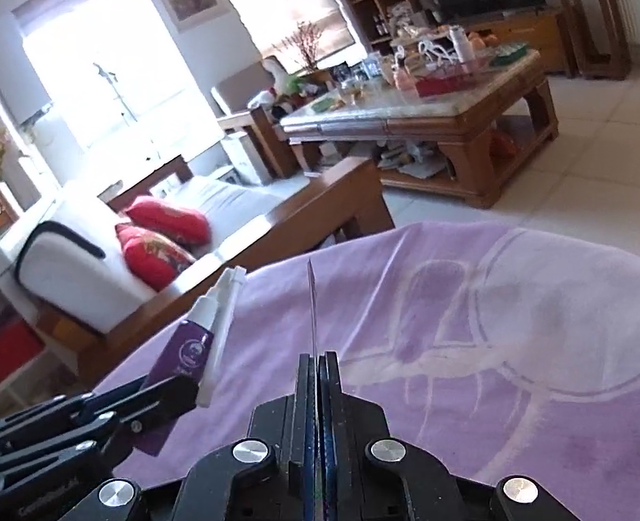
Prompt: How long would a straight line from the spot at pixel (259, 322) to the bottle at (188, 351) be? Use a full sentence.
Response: As the crow flies, the spot at pixel (259, 322) to the bottle at (188, 351) is 0.18 meters.

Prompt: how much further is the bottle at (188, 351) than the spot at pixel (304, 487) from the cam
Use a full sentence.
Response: With the spot at pixel (304, 487) set to zero depth, the bottle at (188, 351) sits at 0.12 meters.

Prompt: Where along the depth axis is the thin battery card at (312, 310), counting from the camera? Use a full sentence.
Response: Measured from the camera, the thin battery card at (312, 310) is 0.35 meters away.

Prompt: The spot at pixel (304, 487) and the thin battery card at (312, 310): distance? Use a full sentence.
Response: The thin battery card at (312, 310) lies at a distance from the spot at pixel (304, 487) of about 0.27 meters.

